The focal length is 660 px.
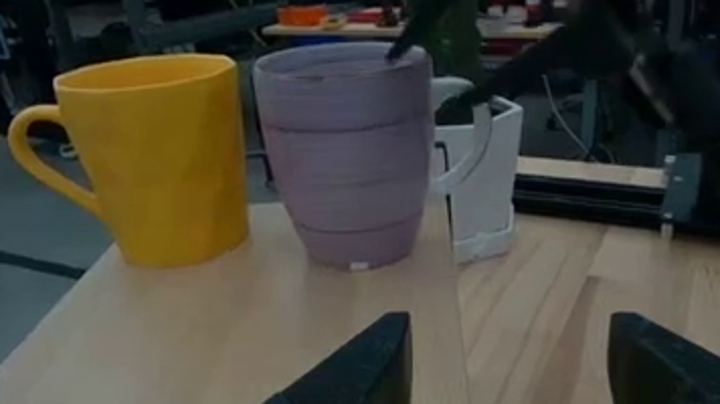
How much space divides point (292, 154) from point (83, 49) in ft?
12.45

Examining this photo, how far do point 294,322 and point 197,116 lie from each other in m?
0.11

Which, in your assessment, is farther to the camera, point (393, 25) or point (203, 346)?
point (393, 25)

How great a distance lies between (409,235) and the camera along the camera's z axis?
34.4 centimetres

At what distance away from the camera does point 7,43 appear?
385.2 cm

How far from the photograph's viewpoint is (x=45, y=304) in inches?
85.47

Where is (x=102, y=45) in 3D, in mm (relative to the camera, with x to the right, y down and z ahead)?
(-1345, -826, 3761)

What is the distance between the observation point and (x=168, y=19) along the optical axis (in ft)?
13.33

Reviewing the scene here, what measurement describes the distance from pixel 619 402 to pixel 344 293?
23.3 cm

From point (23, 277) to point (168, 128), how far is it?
2.30 metres

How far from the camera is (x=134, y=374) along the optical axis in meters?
0.28

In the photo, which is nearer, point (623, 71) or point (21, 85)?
point (623, 71)

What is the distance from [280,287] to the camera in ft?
1.10

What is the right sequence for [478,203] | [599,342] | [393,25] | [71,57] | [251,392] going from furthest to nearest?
[71,57], [393,25], [478,203], [599,342], [251,392]

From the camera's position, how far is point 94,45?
376.0 cm

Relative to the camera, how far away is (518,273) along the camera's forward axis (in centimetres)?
60.2

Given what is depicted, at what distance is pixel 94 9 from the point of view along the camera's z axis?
3919mm

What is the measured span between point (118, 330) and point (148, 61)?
0.15 metres

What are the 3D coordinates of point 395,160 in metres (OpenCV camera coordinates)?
(0.018, -0.019, 0.312)

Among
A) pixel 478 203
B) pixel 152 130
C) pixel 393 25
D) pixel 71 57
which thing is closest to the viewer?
pixel 152 130

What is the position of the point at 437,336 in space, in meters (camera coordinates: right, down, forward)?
(0.034, 0.058, 0.280)

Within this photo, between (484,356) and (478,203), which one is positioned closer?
(484,356)

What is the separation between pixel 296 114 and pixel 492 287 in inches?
13.40
